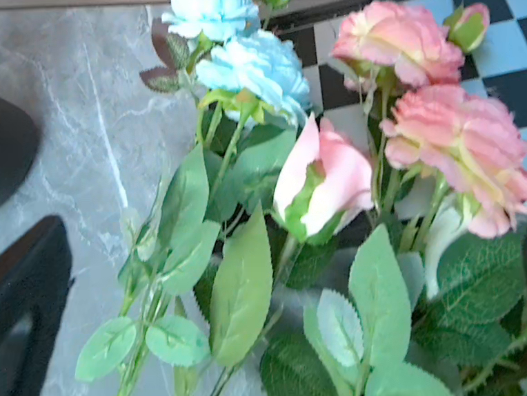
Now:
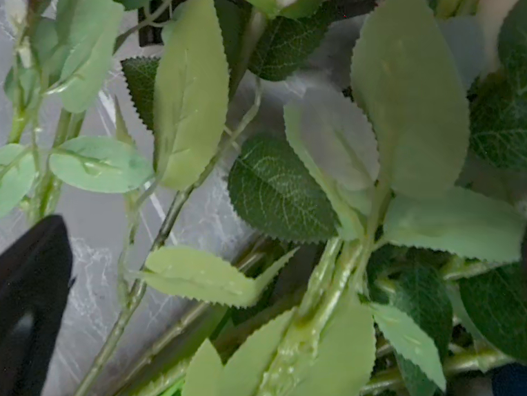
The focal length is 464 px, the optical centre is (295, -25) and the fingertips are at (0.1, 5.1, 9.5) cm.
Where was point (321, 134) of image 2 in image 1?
[328, 324]
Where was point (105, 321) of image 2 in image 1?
out of view
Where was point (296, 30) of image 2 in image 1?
[313, 253]
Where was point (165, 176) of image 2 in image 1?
[219, 355]
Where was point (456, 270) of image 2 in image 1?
out of view
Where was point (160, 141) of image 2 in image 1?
[215, 328]
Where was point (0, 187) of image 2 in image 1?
[109, 350]
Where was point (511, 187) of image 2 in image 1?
[440, 368]
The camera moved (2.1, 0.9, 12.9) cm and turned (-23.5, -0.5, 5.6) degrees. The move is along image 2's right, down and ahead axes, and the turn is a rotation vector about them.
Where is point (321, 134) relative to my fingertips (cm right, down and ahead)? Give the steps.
Same point in image 1: (328, 324)
Lens distortion: small, but non-square pixels can throw off triangulation
Depth by eye ≈ 13.2 cm
Right of the camera ≈ 0.7 cm
Down from the camera ≈ 4.2 cm
Offset = (right, down, depth) − fingertips = (0.7, 4.2, 13.2) − (0.1, 5.1, 9.5) = (0.6, -0.9, 3.7) cm
Between the fingers? no
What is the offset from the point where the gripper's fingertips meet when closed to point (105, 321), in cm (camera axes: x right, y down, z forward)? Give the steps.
Same point in image 1: out of view, so can't triangulate
Depth by eye ≈ 21.3 cm
Right of the camera ≈ -8.7 cm
Down from the camera ≈ 14.8 cm
Offset = (right, down, depth) − fingertips = (-8.7, 14.8, 21.3) − (0.1, 5.1, 9.5) = (-8.8, 9.7, 11.8) cm
Between the fingers? no
